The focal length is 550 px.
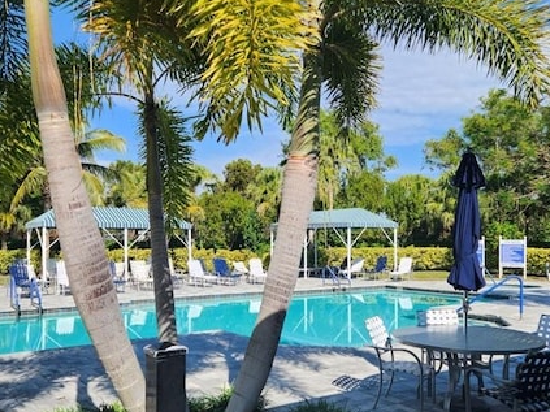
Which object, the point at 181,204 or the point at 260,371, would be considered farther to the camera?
the point at 181,204

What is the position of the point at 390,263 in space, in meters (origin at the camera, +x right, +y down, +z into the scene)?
(5.82, 2.88, 27.26)

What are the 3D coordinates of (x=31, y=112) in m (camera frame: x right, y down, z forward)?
(-2.32, -0.89, 5.52)

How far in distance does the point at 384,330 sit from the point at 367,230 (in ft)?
81.5

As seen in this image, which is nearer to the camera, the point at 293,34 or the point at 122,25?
the point at 293,34

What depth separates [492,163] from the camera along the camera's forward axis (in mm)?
27488

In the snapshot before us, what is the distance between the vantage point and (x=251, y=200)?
3243 cm

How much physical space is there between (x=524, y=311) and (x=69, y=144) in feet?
40.9

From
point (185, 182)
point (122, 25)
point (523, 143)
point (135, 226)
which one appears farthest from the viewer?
point (523, 143)

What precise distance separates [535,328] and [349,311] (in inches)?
255

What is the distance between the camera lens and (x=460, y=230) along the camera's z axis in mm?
5841

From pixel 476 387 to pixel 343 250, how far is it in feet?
68.5

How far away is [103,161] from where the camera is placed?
27576 millimetres

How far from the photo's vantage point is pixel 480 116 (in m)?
28.2

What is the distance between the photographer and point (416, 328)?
650 cm

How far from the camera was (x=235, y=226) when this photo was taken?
30465mm

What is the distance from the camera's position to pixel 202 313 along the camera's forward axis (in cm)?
1626

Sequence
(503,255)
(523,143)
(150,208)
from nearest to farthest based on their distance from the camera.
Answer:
(150,208), (503,255), (523,143)

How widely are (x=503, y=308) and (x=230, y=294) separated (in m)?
8.87

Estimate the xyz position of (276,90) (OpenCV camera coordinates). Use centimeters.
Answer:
(1, -65, 315)

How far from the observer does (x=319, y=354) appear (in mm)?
9191

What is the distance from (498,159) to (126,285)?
18.4 meters

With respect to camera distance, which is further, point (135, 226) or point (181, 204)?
point (135, 226)
